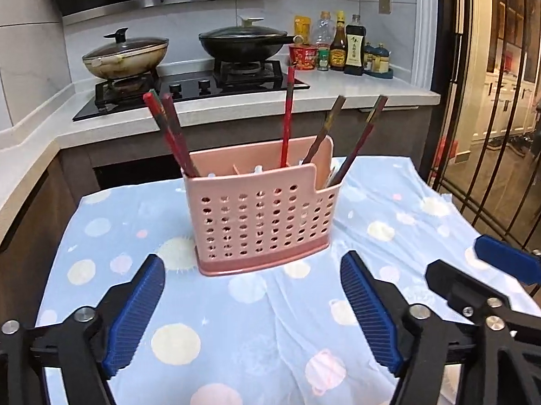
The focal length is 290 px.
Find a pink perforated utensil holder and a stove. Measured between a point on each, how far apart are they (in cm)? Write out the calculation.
Pink perforated utensil holder: pixel (253, 221), depth: about 31.7 cm
Stove: pixel (227, 79), depth: about 96.7 cm
Difference in the image plane: about 40.8 cm
Depth difference = 96.7 - 31.7 = 65.0 cm
Straight-line distance = sqrt(difference in the image plane^2 + depth difference^2) = sqrt(40.8^2 + 65.0^2) = 76.7 cm
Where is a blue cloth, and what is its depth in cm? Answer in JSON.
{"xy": [250, 376], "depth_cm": 23.3}
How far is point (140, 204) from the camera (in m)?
0.47
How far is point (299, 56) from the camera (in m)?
1.14
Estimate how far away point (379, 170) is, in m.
0.55
